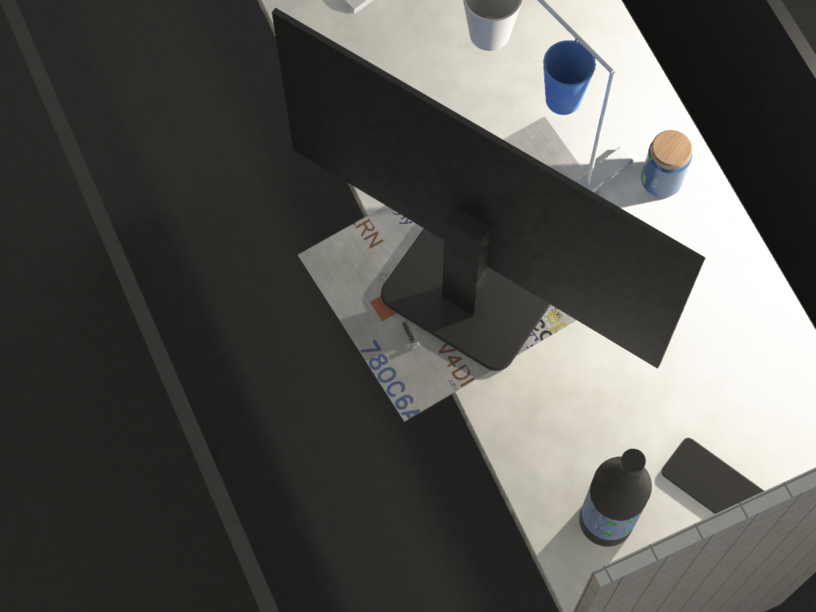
Is the bottle located at column 616, row 499 nearer than 1m to the camera or not? No
Find the distance between the surface at column 454, row 199 and the camera. Round it. Reply in plain English. Estimated at 2.1m.
The phone located at column 707, row 477 is how far from the camera? Round it. Reply in plain English. Its depth is about 2.3m.
how far away is the bolt located at column 410, row 336 from the camera in this shot
Round it. Reply in plain English. It's about 2.3m away.
Is the cup located at column 567, row 71 further back in the scene than the surface at column 606, row 223? Yes
How far away from the viewer does the surface at column 272, row 48 sit? Round it. Reply in plain English. The depth is 3.5m.
Quick check: how far is the bolt located at column 410, row 336 from the phone located at column 707, row 477? Round it. Reply in plain English. Approximately 0.5m.
For the surface at column 76, row 480 and the surface at column 719, row 485, which is farther from the camera? Reply in plain English. It would be the surface at column 76, row 480.
